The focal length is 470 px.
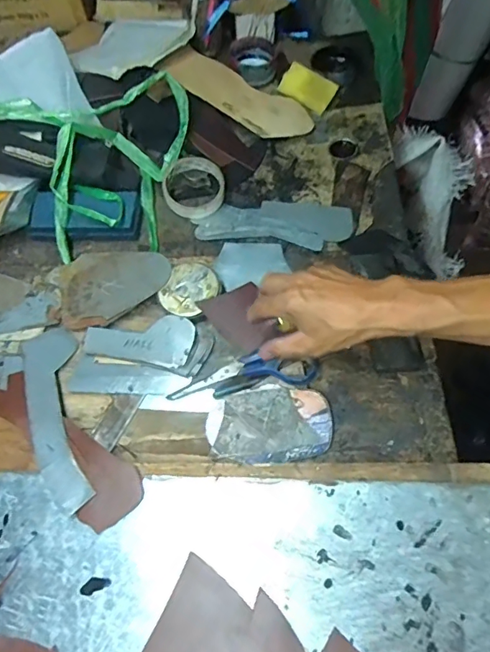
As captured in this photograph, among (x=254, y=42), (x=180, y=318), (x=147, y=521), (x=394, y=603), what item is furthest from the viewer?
(x=254, y=42)

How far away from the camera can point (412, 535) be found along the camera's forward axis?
428 millimetres

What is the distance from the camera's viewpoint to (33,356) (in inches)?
22.31

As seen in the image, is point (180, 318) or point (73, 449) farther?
point (180, 318)

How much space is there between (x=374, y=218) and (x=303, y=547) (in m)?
0.428

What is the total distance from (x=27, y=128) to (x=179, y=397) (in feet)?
1.504

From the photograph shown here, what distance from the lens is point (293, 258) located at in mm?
615

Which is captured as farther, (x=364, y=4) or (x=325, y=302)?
(x=364, y=4)

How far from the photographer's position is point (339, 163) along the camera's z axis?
0.694 metres

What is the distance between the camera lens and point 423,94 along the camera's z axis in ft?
5.716

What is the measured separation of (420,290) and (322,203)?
30.2 centimetres

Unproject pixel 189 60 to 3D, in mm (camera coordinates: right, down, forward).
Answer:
(-86, -411, 732)

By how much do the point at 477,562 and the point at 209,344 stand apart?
339 millimetres

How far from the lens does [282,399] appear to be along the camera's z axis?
0.513 m

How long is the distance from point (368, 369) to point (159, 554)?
28.9 centimetres

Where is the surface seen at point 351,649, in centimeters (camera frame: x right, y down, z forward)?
(8.9, 27.3, 39.9)

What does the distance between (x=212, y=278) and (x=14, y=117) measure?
0.382 m

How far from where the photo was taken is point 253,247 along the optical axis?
2.021ft

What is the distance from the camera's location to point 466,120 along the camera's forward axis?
1.686 meters

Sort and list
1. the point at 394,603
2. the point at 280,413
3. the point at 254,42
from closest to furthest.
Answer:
the point at 394,603, the point at 280,413, the point at 254,42

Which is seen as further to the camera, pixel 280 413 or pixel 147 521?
pixel 280 413

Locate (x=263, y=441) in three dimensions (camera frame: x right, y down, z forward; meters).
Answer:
(0.019, 0.122, 0.497)

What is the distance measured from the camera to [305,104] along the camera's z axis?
2.439 ft
